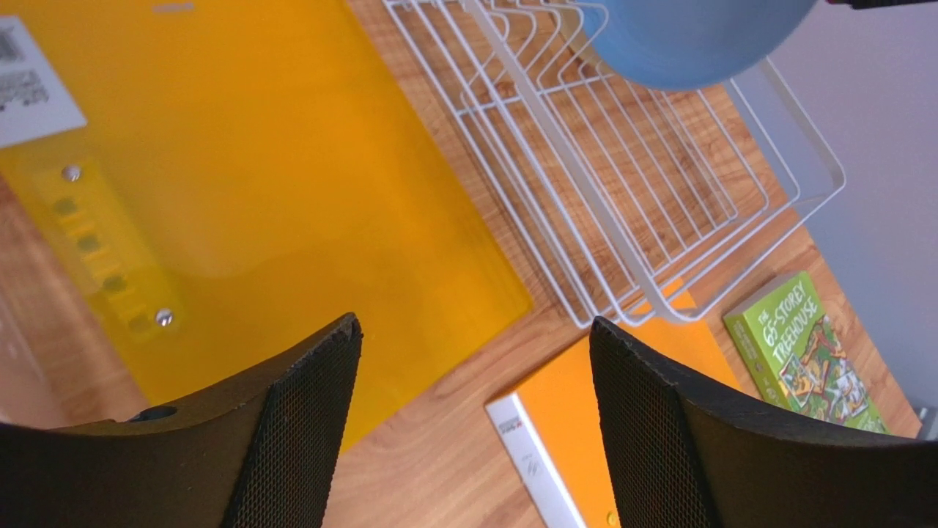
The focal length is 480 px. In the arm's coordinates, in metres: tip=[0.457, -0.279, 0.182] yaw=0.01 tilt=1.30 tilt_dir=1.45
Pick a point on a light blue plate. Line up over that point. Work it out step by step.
Light blue plate: pixel (676, 45)
Going straight down, the gripper lands at: (359, 393)
Offset right in the picture ≈ 0.197 m
Offset up in the picture ≈ 0.266 m
Picture right, in the arm's axes = (cos(yaw), sin(yaw)) = (cos(0.01), sin(0.01)) = (1.000, 0.010)
Picture up, in the arm's axes = (-sin(yaw), cos(yaw)) = (-0.010, 1.000)
Move = offset right × picture right + offset up × picture up = 0.197 × (1.000, 0.010) + 0.266 × (-0.010, 1.000) = (0.194, 0.268) m
New position = tip + move = (0.457, -0.279) + (0.194, 0.268) = (0.651, -0.011) m
Distance to move = √(0.194² + 0.268²) = 0.331 m
Lined up to begin with (within 0.02 m)? 0.331 ≥ 0.02, so no
